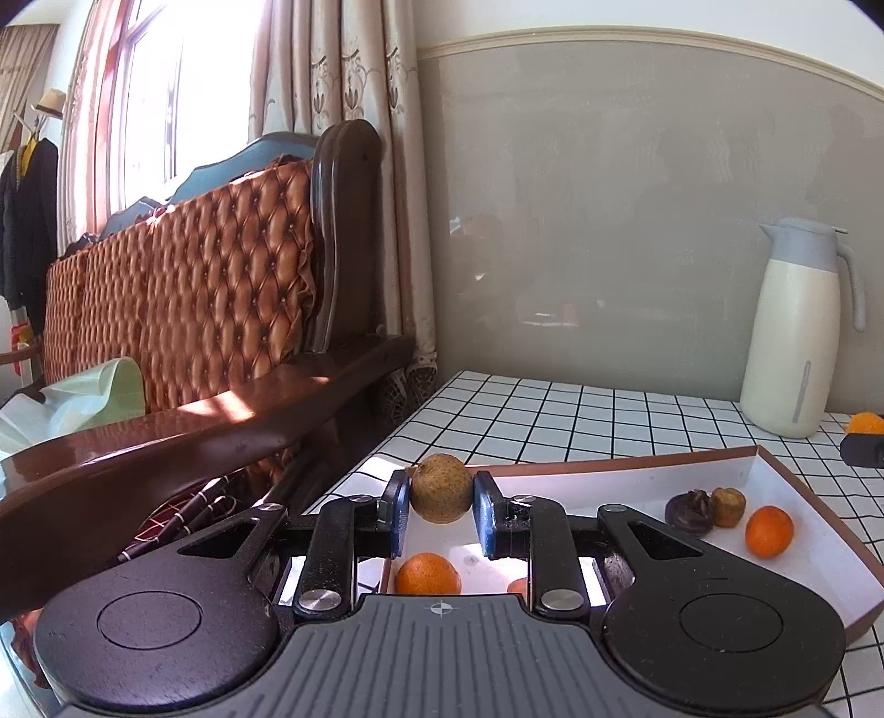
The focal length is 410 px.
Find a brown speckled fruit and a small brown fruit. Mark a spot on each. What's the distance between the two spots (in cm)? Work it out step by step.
Brown speckled fruit: pixel (440, 482), depth ≈ 14.0 cm
Small brown fruit: pixel (729, 505), depth ≈ 27.0 cm
Gap in the image plane ≈ 24.6 cm
Depth gap = 27.0 − 14.0 = 13.0 cm
Distance = √(gap in the image plane² + depth gap²) = √(24.6² + 13.0²) = 27.8 cm
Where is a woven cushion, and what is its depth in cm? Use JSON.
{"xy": [231, 290], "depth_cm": 56.7}
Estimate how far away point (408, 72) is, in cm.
51.6
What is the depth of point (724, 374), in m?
0.528
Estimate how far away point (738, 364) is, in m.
0.512
